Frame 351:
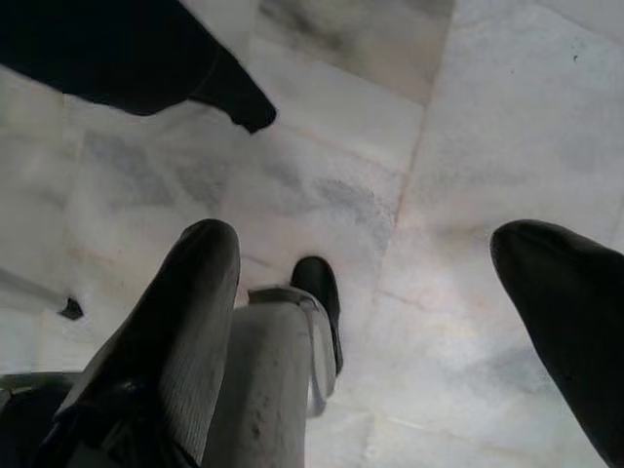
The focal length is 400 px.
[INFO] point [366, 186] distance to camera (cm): 61.8
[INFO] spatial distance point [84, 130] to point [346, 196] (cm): 46.5
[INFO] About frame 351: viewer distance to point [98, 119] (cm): 66.7
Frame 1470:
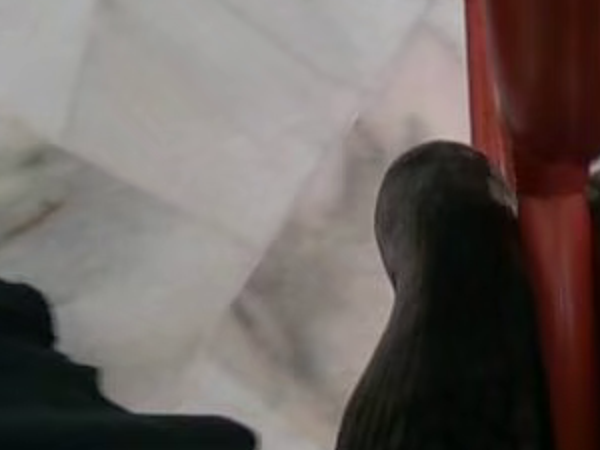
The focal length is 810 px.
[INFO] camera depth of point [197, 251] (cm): 76.6
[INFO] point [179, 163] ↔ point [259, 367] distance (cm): 22.0
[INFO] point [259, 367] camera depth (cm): 71.1
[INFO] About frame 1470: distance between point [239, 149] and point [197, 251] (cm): 10.7
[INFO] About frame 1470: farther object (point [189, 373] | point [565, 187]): point [189, 373]
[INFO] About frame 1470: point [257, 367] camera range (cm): 71.2
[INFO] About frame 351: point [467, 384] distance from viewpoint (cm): 60.7
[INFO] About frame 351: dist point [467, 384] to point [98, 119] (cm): 74.7
